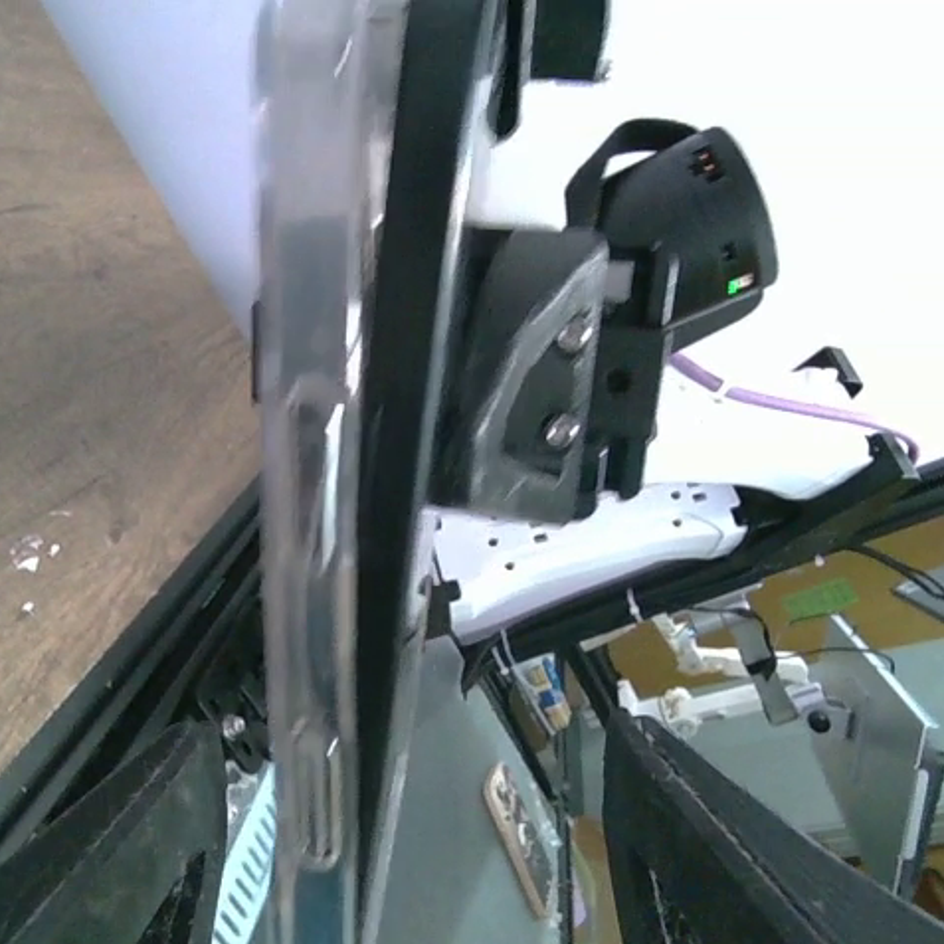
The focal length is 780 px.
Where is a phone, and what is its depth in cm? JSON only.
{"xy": [517, 830], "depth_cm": 80.5}
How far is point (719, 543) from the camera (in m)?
0.487
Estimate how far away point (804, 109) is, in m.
0.641
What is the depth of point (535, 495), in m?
0.159
